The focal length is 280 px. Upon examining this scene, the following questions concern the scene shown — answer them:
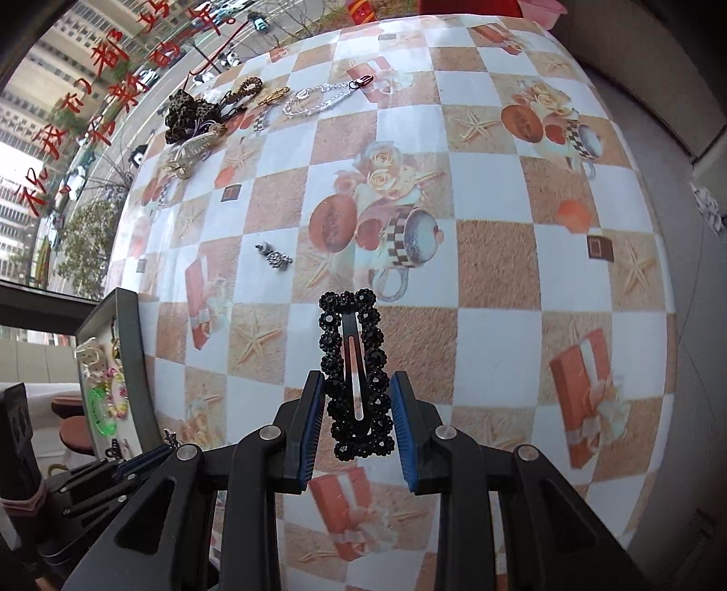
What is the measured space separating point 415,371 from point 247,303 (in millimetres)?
153

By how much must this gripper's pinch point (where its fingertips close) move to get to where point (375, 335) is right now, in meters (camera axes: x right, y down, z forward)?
(0.008, -0.025, -0.004)

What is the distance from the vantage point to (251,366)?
0.739ft

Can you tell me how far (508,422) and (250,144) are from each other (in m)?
0.372

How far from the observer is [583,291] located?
0.505 feet

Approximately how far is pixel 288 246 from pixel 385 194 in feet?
0.301

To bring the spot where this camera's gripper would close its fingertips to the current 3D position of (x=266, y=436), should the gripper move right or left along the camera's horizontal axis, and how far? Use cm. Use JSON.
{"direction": "left", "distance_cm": 2.7}

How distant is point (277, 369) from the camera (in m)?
0.217

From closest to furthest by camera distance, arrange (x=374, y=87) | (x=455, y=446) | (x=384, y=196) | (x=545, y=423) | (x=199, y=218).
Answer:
(x=455, y=446) < (x=545, y=423) < (x=384, y=196) < (x=374, y=87) < (x=199, y=218)

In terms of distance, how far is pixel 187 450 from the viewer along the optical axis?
64 millimetres

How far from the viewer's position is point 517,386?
0.163 meters

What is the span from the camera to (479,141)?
19.2 cm

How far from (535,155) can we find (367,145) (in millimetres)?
152

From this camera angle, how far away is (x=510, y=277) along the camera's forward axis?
0.174 meters

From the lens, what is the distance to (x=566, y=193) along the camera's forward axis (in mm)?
164

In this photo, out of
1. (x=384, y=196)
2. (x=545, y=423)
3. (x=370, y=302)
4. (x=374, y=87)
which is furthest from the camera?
(x=374, y=87)

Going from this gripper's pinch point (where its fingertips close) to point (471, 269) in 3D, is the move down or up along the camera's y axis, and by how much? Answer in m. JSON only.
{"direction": "up", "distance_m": 0.065}

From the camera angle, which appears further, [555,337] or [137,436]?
[137,436]

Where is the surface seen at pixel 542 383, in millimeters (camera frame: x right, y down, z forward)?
(128, 50, 157)

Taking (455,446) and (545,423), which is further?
(545,423)

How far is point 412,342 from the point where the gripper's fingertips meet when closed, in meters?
0.072

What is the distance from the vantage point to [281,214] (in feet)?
0.779

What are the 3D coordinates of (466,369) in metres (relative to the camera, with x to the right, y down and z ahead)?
(0.075, 0.040, 0.175)

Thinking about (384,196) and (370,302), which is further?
(384,196)

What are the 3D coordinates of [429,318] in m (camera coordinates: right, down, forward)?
(0.051, 0.005, 0.188)

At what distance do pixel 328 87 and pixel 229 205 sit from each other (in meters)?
0.183

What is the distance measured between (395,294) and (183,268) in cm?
23.7
